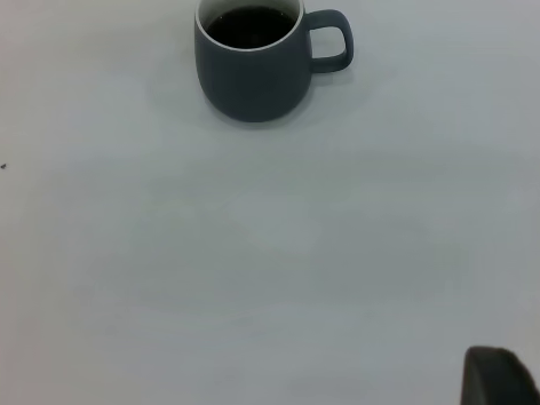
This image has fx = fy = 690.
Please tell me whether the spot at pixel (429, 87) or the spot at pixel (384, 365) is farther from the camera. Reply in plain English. Given the spot at pixel (429, 87) and the spot at pixel (384, 365), the farther one from the lens is the spot at pixel (429, 87).
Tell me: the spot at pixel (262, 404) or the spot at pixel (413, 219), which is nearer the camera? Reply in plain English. From the camera's viewpoint, the closer of the spot at pixel (262, 404) and the spot at pixel (413, 219) is the spot at pixel (262, 404).
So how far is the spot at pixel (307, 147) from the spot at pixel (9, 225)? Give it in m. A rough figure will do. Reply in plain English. Going straight from the spot at pixel (307, 147) to the spot at pixel (9, 225) covers 0.24 m.
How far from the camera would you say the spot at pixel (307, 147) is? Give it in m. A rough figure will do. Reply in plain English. From where the picture was taken, the spot at pixel (307, 147) is about 0.57 m away.
